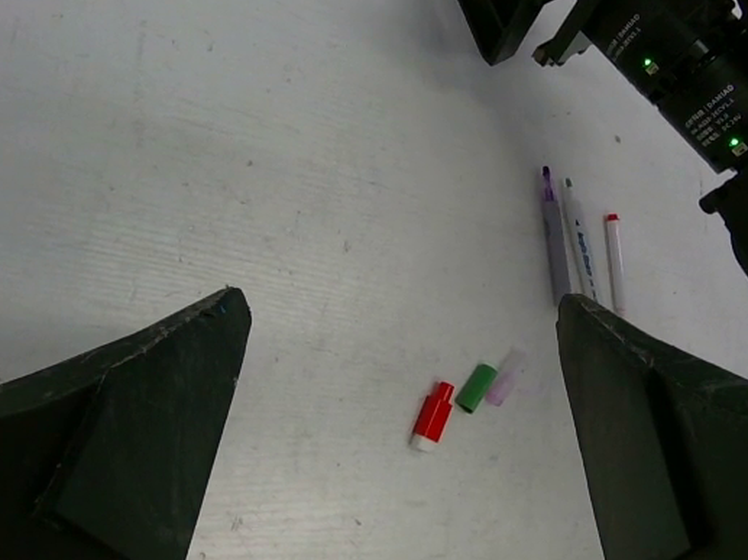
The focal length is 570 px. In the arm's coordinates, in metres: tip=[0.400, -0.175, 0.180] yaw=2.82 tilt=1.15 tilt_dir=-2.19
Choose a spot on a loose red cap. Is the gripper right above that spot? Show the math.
Loose red cap: at (431, 414)
Spot straight below the gripper: (233, 322)
Gap right in the image: about 0.114 m
Gap up in the image: about -0.051 m
Image right, in the arm's axes = (cos(yaw), sin(yaw)) = (cos(2.82), sin(2.82)) = (-0.949, 0.316)
Image up, in the arm's axes = (-sin(yaw), cos(yaw)) = (-0.316, -0.949)
Move = gap right * image right + gap up * image up = 0.114 * (-0.949, 0.316) + (-0.051) * (-0.316, -0.949) = (-0.092, 0.084) m
New position = tip + move = (0.400, -0.175) + (-0.092, 0.084) = (0.308, -0.091) m
Length of the move = sqrt((-0.092)^2 + 0.084^2) = 0.125 m
Lined up (within 0.02 m)? 0.125 >= 0.02, so no
